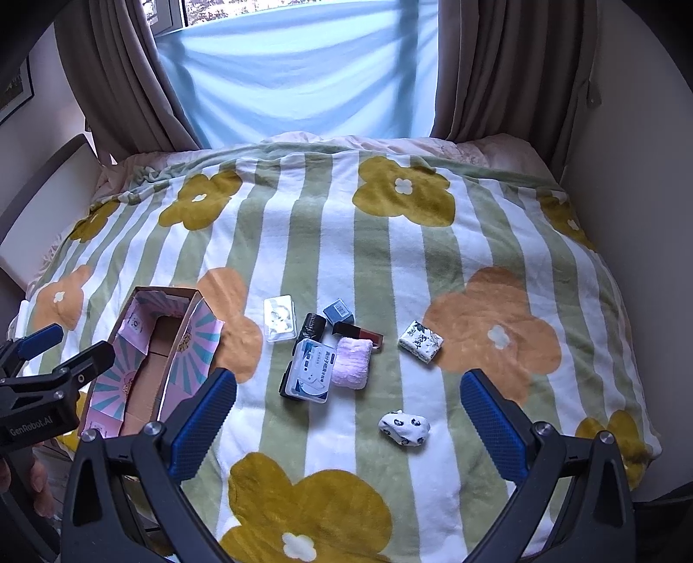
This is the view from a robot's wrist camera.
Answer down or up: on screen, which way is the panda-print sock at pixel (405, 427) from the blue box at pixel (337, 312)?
down
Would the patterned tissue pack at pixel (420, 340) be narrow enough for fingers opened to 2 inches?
No.
